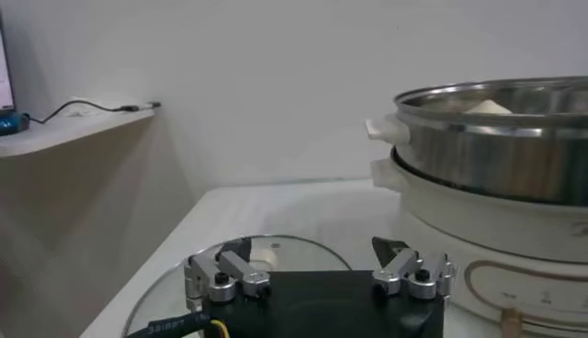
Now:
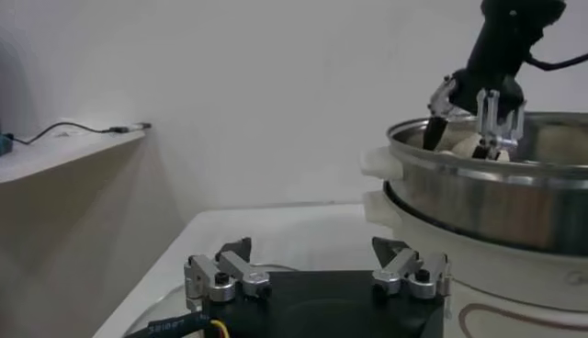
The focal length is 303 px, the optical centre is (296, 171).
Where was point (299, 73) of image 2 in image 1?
[306, 47]
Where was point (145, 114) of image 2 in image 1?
[154, 92]
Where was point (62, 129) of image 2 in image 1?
[75, 108]
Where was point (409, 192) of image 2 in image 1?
[415, 154]
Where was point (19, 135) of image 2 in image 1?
[35, 115]
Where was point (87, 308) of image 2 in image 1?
[105, 283]
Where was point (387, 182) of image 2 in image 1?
[394, 149]
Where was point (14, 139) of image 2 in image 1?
[30, 118]
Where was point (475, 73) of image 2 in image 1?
moved
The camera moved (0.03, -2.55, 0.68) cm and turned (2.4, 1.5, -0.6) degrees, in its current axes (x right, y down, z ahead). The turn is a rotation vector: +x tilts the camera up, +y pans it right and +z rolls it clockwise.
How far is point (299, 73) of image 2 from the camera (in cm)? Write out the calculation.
In image 1: (306, 47)
Lens distortion: small
Without the rotation = (306, 47) rotated by (-2.4, -1.5, 0.6) degrees = (299, 62)
Disparity in y = 62 - 73 = -11 px
Pixels from centre = 62 - 171 = -109 px
Depth = (focal length * move down - pixels from centre * move ahead) / disparity = (303 * (-2.55) - (-109) * 0.68) / (-11) = (-772.65 - (-74.12)) / (-11) = -698.53 / (-11) = 63.5 cm
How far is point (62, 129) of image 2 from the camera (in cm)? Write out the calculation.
In image 1: (75, 108)
Lens distortion: small
Without the rotation = (75, 108) rotated by (-2.4, -1.5, 0.6) degrees = (65, 118)
Disparity in y = 118 - 129 = -11 px
Pixels from centre = 118 - 171 = -53 px
Depth = (focal length * move down - pixels from centre * move ahead) / disparity = (303 * (-2.55) - (-53) * 0.68) / (-11) = (-772.65 - (-36.04)) / (-11) = -736.61 / (-11) = 67.0 cm
